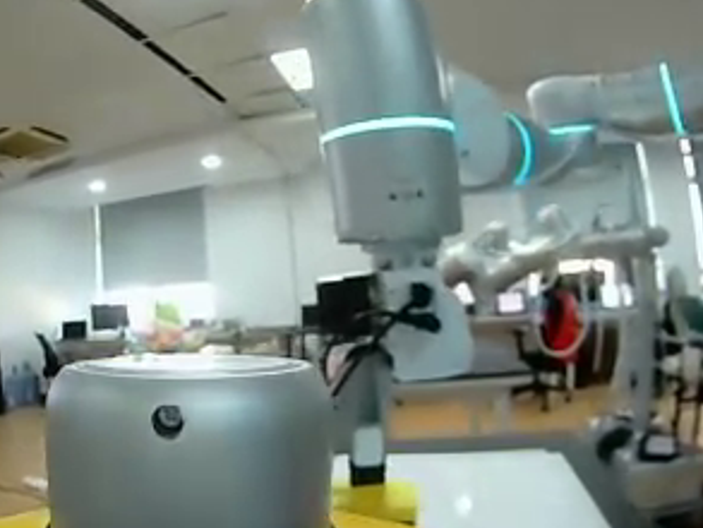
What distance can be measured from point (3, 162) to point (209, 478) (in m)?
5.116

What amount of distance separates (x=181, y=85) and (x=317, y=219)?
223.9 centimetres

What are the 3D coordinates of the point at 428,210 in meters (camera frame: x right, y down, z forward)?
(0.052, -0.036, 0.337)

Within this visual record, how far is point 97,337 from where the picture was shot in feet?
16.609

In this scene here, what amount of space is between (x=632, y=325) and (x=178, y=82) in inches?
125.22

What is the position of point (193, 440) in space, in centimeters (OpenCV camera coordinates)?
(-2.2, 2.5, 6.7)

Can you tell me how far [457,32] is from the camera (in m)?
3.080

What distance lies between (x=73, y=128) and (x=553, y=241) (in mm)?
3731

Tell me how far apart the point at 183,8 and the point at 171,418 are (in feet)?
9.490

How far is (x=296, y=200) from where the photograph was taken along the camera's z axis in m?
5.269

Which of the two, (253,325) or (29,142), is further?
(253,325)

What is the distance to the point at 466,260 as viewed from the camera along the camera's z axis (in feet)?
5.993

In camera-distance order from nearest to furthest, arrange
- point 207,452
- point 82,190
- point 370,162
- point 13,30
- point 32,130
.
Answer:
point 207,452 → point 370,162 → point 13,30 → point 32,130 → point 82,190

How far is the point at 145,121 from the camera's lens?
152.42 inches

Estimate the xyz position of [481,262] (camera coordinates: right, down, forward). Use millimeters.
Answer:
(476, -9, 1816)

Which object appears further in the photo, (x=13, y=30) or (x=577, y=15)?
(x=577, y=15)

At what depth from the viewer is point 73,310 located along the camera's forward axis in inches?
204.40

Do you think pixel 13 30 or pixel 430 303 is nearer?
pixel 430 303

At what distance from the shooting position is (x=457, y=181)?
0.357 metres

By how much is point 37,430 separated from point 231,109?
328.0cm

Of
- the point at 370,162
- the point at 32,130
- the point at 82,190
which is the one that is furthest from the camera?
the point at 82,190

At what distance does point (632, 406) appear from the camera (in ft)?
7.039

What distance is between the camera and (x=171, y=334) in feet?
7.718
